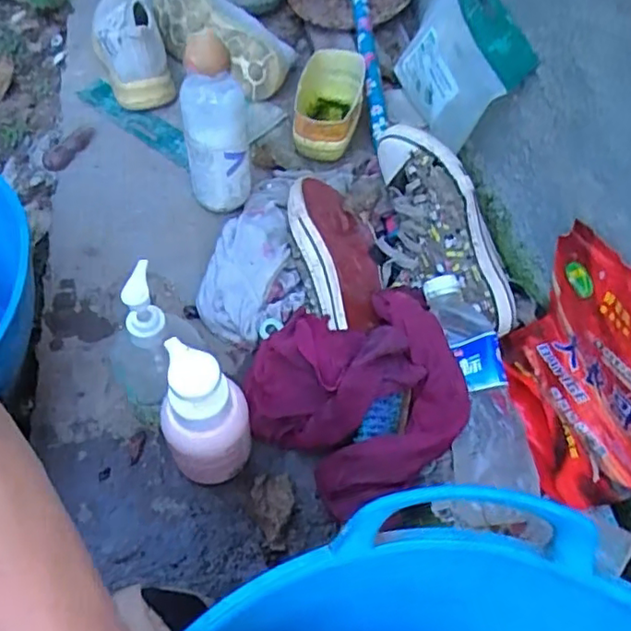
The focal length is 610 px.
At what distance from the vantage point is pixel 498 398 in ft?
1.717

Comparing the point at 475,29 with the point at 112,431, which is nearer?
the point at 112,431

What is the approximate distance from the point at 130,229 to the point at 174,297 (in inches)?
4.55

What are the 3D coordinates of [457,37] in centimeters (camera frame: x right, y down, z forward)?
(16.5, -32.5, 71.6)

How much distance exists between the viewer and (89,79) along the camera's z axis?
2.741 ft

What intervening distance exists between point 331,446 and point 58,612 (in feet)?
1.066

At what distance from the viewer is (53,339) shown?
0.597 metres

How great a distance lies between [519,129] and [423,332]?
0.292 metres

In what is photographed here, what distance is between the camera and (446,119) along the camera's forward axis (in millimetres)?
735

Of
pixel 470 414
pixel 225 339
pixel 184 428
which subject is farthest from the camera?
pixel 225 339

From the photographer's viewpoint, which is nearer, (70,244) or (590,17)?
(590,17)

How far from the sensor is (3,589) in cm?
22.1

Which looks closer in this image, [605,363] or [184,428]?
[184,428]

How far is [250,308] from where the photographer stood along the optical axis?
590 millimetres

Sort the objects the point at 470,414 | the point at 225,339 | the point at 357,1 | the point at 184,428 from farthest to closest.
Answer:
the point at 357,1
the point at 225,339
the point at 470,414
the point at 184,428

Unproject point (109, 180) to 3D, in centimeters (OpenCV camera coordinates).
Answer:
(-25.1, -16.5, 74.7)

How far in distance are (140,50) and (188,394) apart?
0.516 meters

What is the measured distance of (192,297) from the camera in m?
0.621

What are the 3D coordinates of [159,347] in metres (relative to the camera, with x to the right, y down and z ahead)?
(-0.123, 0.025, 0.484)

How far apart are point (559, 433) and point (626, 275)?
0.463ft

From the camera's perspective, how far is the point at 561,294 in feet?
1.977

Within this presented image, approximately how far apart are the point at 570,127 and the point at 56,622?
1.898 ft

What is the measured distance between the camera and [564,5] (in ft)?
1.894
